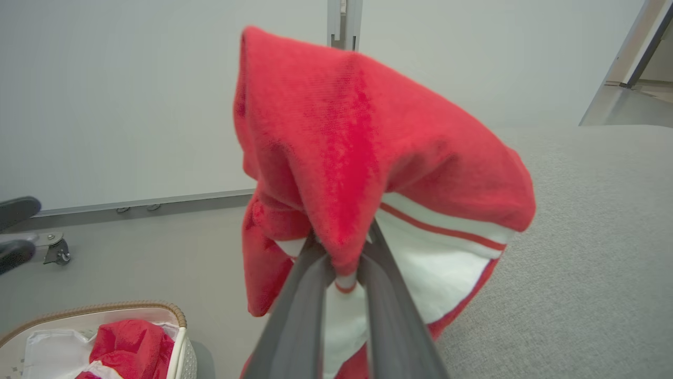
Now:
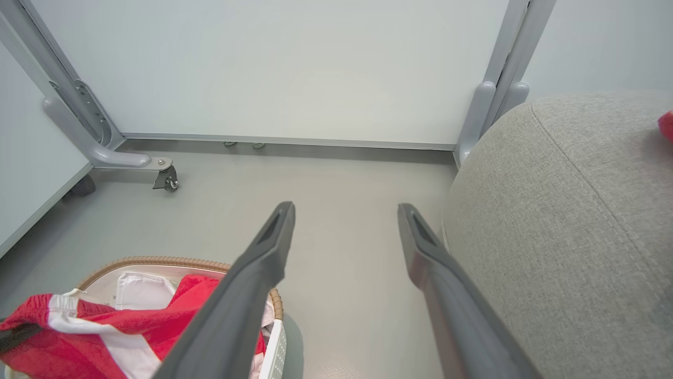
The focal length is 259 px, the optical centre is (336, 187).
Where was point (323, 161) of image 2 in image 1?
[220, 211]
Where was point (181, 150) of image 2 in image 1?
[68, 224]
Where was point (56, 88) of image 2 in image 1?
out of view
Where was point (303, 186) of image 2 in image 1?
[202, 235]
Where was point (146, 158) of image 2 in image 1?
[33, 235]
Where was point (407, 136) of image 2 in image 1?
hidden
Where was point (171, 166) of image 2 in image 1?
[62, 239]
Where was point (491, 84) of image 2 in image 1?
hidden
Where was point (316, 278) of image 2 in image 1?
[220, 306]
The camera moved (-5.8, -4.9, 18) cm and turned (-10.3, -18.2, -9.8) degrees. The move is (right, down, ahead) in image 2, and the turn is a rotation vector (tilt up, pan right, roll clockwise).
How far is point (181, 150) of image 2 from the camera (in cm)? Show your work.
In image 1: (68, 224)
Lens distortion: too large to triangulate
Estimated depth ≈ 80.2 cm
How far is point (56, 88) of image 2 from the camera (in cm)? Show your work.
In image 1: out of view, so can't triangulate
Estimated depth ≈ 57.1 cm
